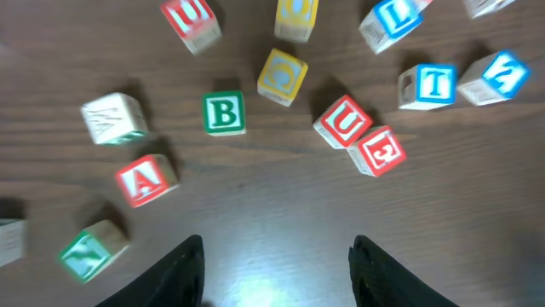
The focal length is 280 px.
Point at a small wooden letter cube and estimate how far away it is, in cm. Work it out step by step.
Pixel: (343, 124)
Endpoints: (328, 108), (357, 138)
Size in pixels = √((357 - 328)² + (138 - 108)²) = 42 px
Physical size ≈ 3.1 cm
Depth = focal length × physical size / size in pixels = 280 × 3.1 / 42 = 20.7 cm
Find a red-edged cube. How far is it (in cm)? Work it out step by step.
Pixel: (377, 153)
Endpoints: (366, 136), (388, 170)
Size in pixels = √((388 - 366)² + (170 - 136)²) = 40 px
Physical size ≈ 3.1 cm
Depth = focal length × physical size / size in pixels = 280 × 3.1 / 40 = 21.7 cm
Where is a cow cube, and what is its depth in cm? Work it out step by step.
Pixel: (290, 20)
Endpoints: (276, 17), (315, 22)
Size in pixels = √((315 - 276)² + (22 - 17)²) = 39 px
Physical size ≈ 2.9 cm
Depth = focal length × physical size / size in pixels = 280 × 2.9 / 39 = 20.8 cm
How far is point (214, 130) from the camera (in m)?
0.202
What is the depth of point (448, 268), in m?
0.245
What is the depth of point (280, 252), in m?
0.236
